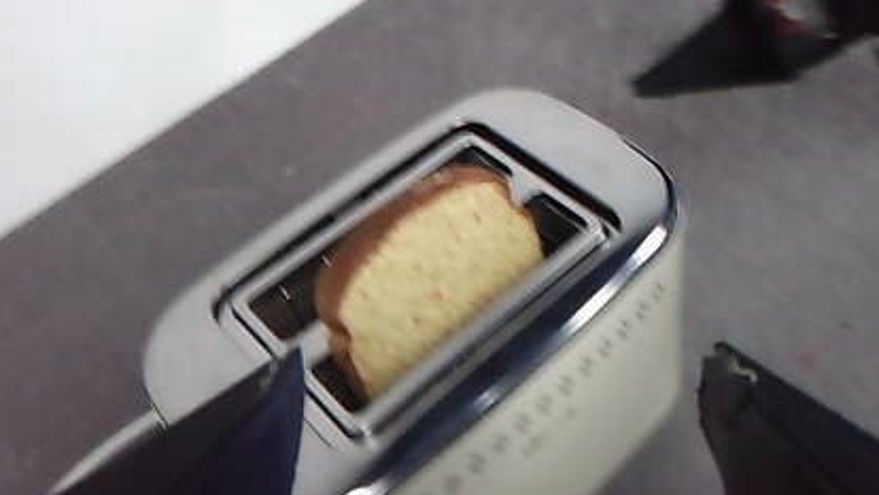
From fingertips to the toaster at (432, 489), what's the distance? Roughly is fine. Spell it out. twenty-eight centimetres
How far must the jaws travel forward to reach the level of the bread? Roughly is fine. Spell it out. twenty-six centimetres
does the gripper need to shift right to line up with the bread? no
